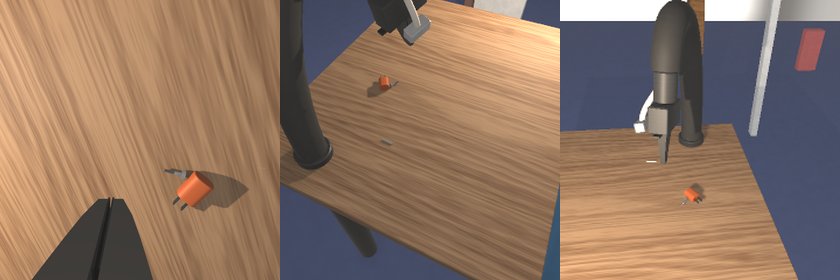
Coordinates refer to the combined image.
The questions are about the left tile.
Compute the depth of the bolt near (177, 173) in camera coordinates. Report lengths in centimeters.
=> about 23.2 cm
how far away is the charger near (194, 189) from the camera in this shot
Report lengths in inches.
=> about 8.5 in
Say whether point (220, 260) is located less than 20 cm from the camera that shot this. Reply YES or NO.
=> NO
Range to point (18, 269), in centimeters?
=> about 38.2 cm
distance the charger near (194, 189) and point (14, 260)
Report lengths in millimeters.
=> about 404 mm
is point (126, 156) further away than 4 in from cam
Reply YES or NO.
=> YES
